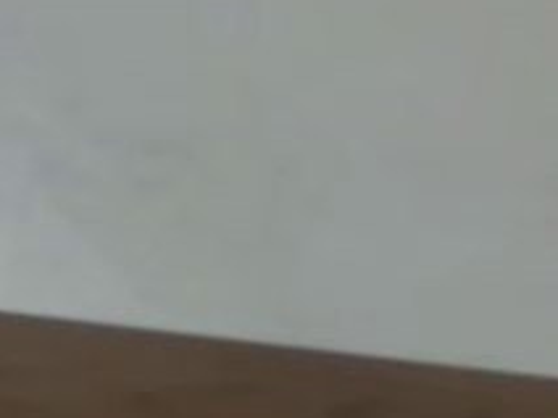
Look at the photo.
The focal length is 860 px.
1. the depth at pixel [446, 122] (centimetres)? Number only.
59.4
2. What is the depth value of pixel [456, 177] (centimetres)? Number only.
60.4
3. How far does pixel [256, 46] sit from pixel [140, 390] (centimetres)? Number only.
24.4
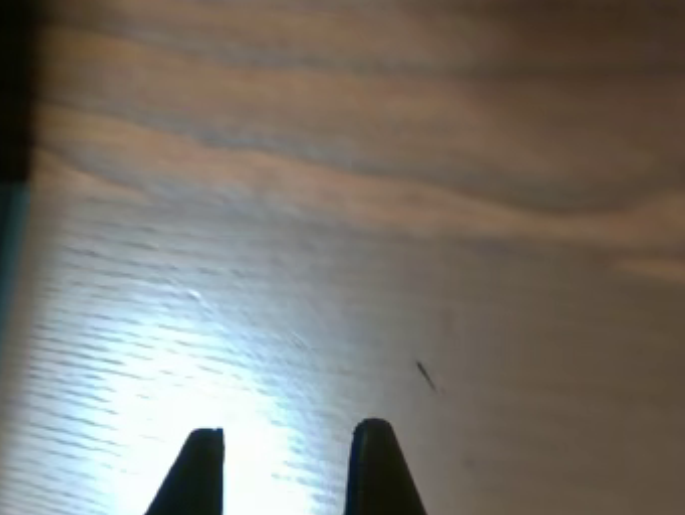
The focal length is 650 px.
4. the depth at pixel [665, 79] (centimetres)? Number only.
19.1
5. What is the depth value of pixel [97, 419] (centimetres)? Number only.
22.0
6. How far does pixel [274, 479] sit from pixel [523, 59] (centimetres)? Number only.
15.2
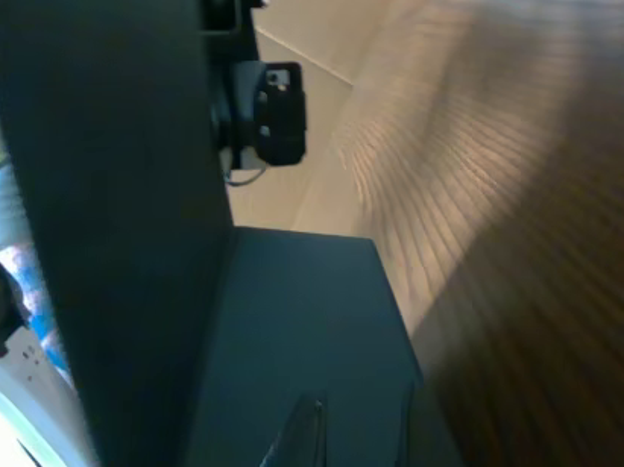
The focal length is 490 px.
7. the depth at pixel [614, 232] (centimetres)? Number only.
18.2
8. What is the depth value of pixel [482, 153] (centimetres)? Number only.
31.4
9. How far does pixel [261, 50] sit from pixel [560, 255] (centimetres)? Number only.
81.0
